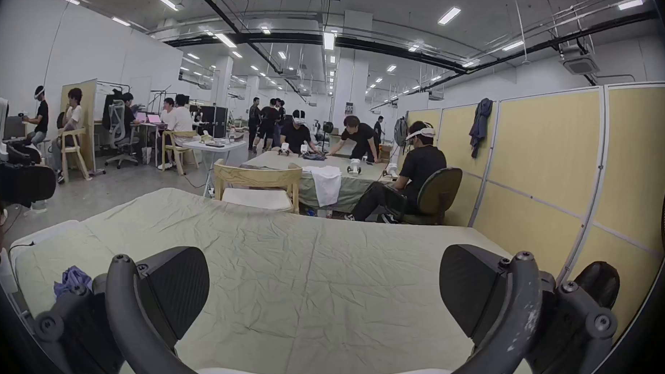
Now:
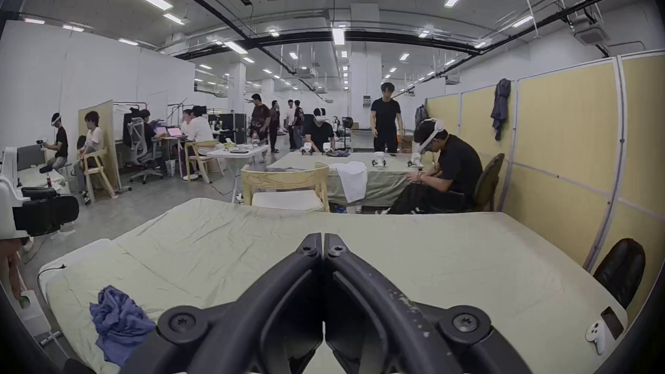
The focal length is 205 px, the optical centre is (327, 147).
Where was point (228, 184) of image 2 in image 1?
[202, 177]
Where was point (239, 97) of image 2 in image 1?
[223, 91]
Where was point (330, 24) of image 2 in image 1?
[322, 28]
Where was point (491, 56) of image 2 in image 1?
[478, 76]
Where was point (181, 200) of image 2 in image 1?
[153, 189]
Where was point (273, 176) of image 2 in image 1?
[245, 173]
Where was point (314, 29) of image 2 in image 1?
[306, 31]
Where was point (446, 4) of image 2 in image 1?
[439, 21]
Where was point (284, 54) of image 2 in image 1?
[273, 53]
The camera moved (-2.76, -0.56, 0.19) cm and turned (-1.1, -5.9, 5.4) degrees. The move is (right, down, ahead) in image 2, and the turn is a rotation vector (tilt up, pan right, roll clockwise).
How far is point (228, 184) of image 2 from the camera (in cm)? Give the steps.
Match in image 1: (202, 177)
Lens distortion: too large to triangulate
Depth ≈ 296.9 cm
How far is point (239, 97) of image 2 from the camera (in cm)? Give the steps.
Match in image 1: (223, 91)
Lens distortion: too large to triangulate
Depth ≈ 794.7 cm
